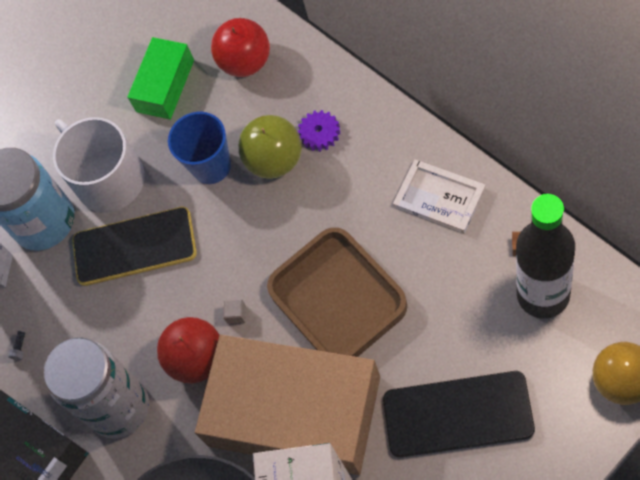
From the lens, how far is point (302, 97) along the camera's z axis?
1511mm

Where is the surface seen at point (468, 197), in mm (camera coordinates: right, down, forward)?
(174, -50, 1419)

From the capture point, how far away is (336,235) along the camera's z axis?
1420 mm

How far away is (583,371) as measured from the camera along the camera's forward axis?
132.0cm

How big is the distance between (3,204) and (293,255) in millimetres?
335

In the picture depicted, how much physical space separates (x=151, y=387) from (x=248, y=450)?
0.148m

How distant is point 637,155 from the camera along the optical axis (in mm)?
1746

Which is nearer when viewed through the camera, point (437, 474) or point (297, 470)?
point (297, 470)

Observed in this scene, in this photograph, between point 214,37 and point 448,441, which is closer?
point 448,441

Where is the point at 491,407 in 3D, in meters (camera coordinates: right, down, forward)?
(0.186, 0.182, 1.312)

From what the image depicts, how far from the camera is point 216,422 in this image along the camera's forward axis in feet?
4.247

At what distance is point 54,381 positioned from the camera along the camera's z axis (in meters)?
1.247

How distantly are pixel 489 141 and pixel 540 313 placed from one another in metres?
0.836

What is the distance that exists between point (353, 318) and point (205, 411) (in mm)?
204

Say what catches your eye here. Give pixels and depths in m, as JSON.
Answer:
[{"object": "bolt", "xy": [17, 347], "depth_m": 1.423}, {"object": "tray", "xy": [337, 294], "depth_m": 1.396}]

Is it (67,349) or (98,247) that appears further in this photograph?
(98,247)

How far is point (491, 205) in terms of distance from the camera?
4.640 ft

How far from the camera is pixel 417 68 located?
6.951 ft
